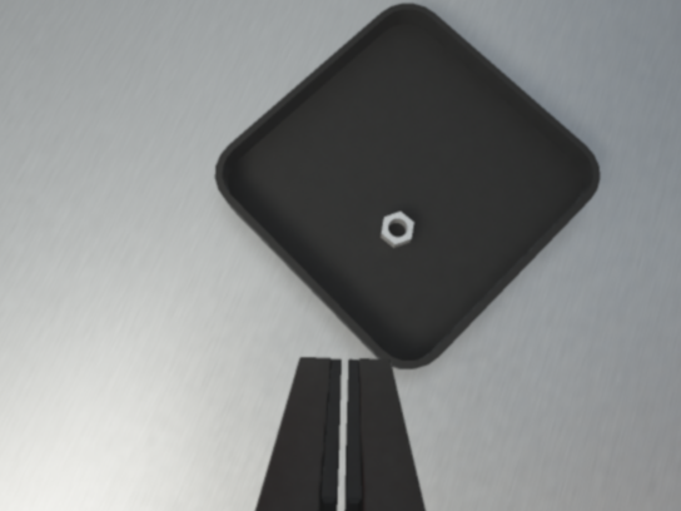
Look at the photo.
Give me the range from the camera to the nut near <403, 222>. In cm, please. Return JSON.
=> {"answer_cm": 29.7}
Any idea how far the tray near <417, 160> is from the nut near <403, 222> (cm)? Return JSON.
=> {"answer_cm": 3.9}
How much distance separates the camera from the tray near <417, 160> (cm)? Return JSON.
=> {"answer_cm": 31.0}
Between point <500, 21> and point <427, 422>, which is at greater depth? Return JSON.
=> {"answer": "point <500, 21>"}
